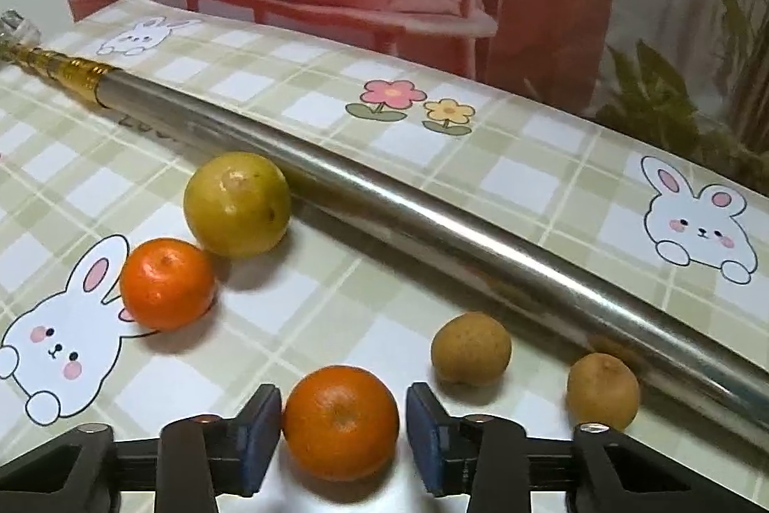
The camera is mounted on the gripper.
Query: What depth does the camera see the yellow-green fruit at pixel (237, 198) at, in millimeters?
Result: That's 213 mm.
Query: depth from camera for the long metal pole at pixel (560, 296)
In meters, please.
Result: 0.192 m or so.
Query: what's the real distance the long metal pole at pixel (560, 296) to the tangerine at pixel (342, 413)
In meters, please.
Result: 0.097 m
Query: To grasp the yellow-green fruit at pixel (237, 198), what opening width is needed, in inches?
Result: Maybe 1.9 in.
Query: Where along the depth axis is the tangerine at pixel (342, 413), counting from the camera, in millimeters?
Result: Looks like 159 mm.
